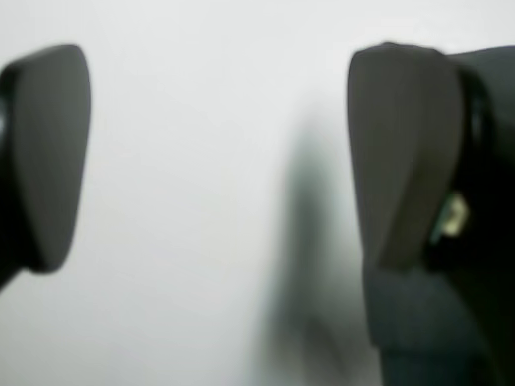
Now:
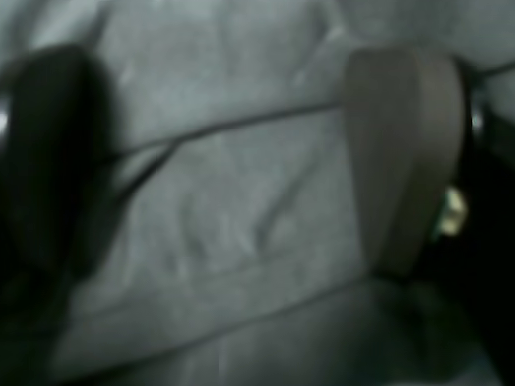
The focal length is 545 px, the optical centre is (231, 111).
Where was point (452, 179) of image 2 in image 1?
on the gripper
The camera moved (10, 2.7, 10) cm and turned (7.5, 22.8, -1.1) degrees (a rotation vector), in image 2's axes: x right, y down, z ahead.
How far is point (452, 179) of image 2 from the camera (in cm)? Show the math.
Same point in image 1: it moves with the camera, so can't triangulate
Depth by eye ≈ 7.6 cm
